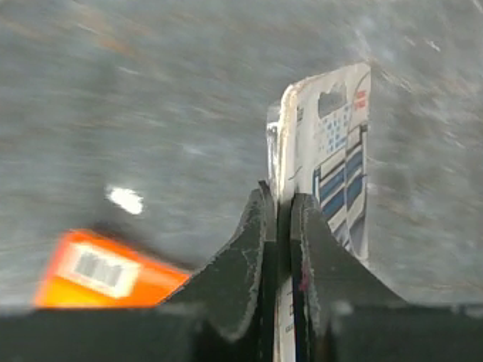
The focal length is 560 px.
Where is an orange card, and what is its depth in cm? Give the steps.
Pixel: (93, 271)
Opposite edges: (47, 269), (178, 269)
Size in pixels = 178 − 47 = 131 px
Real size ≈ 6.8 cm
Depth = focal length × real size ÷ size in pixels = 560 × 6.8 ÷ 131 = 29.1 cm
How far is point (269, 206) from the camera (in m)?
0.130
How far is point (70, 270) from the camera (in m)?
0.290
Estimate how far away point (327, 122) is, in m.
0.162
